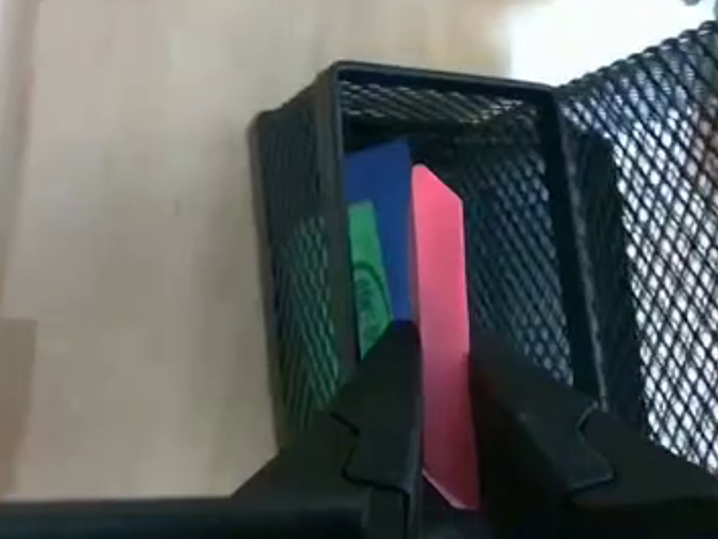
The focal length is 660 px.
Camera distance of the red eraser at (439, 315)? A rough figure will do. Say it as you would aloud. Ninety-nine millimetres
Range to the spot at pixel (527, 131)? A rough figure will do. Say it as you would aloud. One hundred forty-two millimetres
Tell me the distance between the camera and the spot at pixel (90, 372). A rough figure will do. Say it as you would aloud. One hundred nineteen millimetres
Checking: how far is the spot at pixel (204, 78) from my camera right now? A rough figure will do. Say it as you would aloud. One hundred thirty-four millimetres
